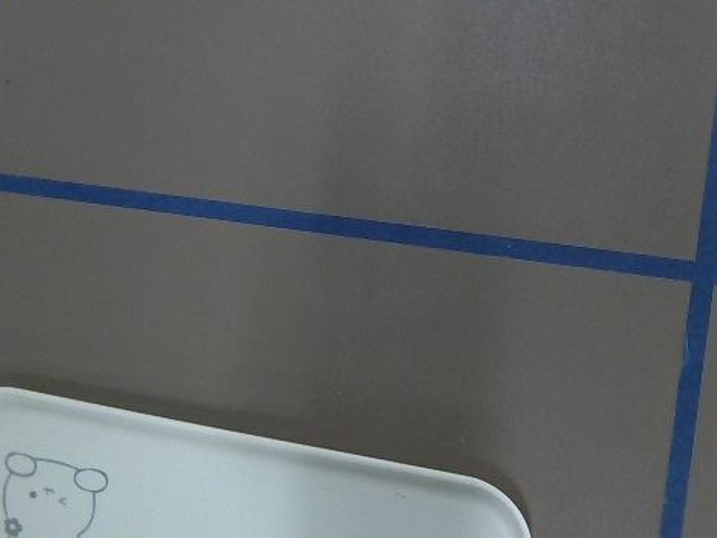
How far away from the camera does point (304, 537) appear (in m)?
0.358

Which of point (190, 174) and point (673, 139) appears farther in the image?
point (190, 174)

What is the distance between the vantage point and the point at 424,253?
36.2 cm

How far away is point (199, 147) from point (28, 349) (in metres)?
0.146

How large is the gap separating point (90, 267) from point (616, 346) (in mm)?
279

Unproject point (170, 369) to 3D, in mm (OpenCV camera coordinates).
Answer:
(-100, 53, 380)

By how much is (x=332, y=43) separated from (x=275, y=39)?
31 millimetres

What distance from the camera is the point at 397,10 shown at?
1.226 feet

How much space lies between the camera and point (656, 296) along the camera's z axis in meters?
0.342

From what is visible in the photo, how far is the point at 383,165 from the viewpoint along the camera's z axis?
0.369 m

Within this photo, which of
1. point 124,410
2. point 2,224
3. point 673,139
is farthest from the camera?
point 2,224

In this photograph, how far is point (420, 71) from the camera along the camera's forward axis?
369 millimetres

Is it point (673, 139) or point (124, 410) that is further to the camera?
point (124, 410)

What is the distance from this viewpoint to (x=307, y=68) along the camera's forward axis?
37.9 centimetres

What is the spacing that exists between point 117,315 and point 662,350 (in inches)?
11.05

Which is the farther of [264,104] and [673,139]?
[264,104]

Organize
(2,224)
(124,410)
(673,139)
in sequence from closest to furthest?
(673,139) → (124,410) → (2,224)

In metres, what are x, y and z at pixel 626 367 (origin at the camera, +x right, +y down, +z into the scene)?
(0.130, 0.048, 0.342)

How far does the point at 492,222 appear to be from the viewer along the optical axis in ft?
1.174

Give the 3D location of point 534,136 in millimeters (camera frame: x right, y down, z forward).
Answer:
(88, -67, 357)

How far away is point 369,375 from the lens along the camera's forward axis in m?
0.362

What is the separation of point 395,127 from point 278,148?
0.063m
